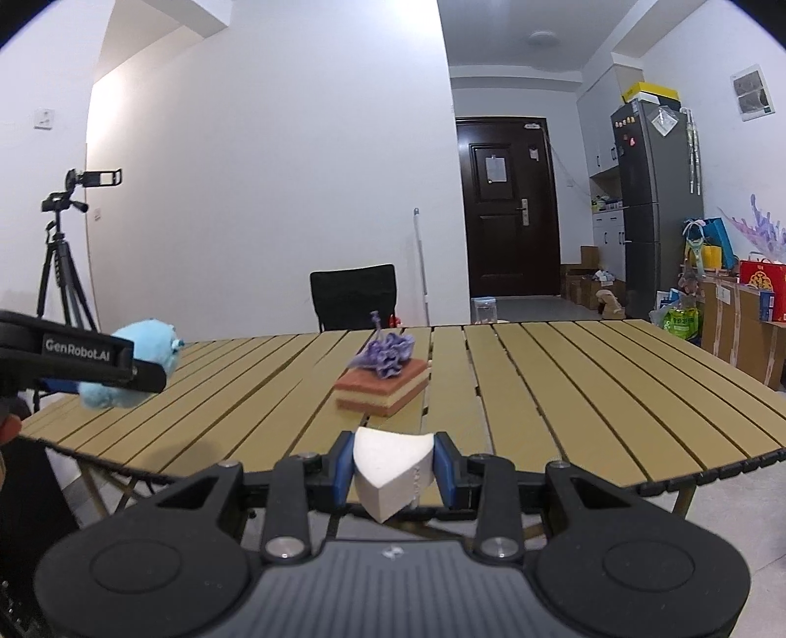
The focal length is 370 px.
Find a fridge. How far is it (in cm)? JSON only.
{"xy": [654, 206], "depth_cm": 200.9}
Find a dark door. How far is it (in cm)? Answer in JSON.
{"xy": [511, 206], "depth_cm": 381.3}
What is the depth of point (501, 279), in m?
4.06
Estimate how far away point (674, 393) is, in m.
0.34
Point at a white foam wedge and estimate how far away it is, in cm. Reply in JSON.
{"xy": [391, 469], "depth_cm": 12.3}
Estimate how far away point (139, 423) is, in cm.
39.3
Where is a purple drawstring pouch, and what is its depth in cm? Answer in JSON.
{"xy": [386, 356], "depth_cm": 38.1}
